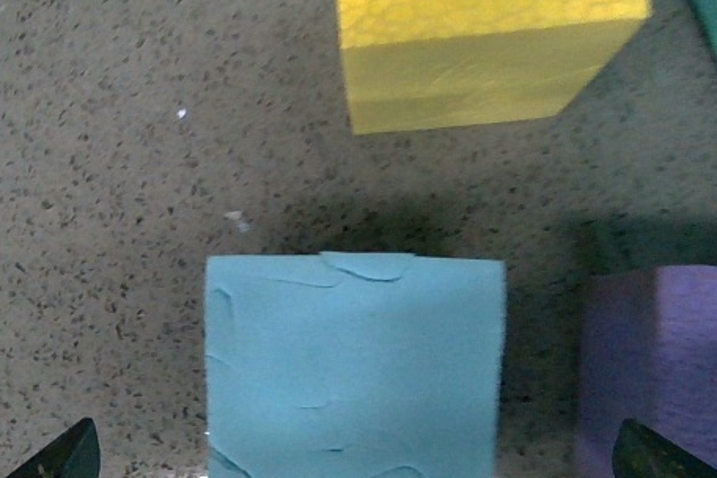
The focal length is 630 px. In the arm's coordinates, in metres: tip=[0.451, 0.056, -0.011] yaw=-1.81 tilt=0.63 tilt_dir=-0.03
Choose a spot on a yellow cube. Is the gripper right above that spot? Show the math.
Yellow cube: at (489, 14)
Going straight down, the gripper lands at: (350, 420)
Error right in the image ~ 0.027 m
Error up in the image ~ 0.076 m
Image right, in the arm's axes = (cos(yaw), sin(yaw)) = (cos(-1.81), sin(-1.81)) = (-0.237, -0.972)
Image up, in the arm's axes = (-sin(yaw), cos(yaw)) = (0.972, -0.237)
Move = error right * image right + error up * image up = 0.027 * (-0.237, -0.972) + 0.076 * (0.972, -0.237) = (0.067, -0.044) m
Target = tip + move = (0.451, 0.056) + (0.067, -0.044) = (0.518, 0.012) m
Distance to move = sqrt(0.067**2 + (-0.044)**2) = 0.080 m
Lined up (within 0.02 m)? 0.080 >= 0.02, so no
